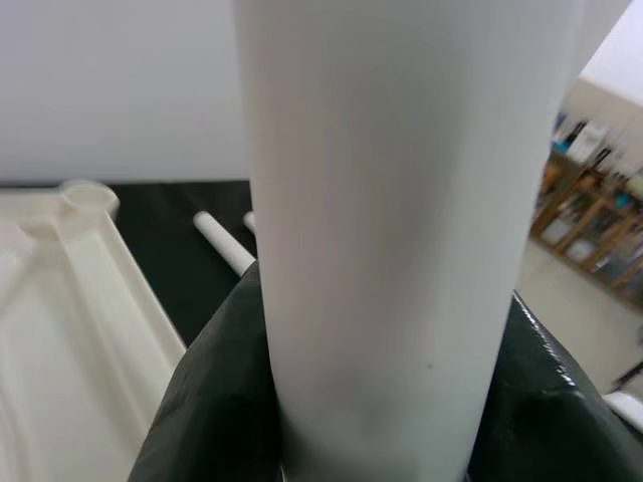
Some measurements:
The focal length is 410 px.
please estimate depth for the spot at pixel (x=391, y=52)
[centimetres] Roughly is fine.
5 centimetres
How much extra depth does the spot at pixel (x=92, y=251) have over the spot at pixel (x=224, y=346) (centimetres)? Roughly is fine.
34 centimetres
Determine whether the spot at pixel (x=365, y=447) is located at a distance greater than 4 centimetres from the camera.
yes
